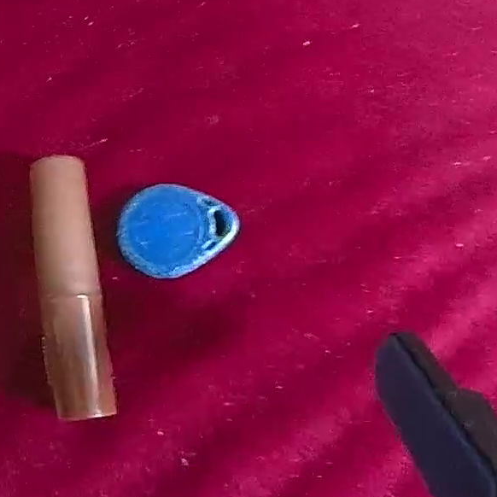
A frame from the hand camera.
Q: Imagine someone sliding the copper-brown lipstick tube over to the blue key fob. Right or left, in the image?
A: Right
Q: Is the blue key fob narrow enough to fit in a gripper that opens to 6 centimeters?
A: Yes
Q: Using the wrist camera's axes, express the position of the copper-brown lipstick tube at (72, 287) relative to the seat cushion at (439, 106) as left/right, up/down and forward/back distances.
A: Left by 12.0 centimeters, down by 5.5 centimeters and back by 3.1 centimeters
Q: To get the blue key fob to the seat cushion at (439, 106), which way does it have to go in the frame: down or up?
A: Up
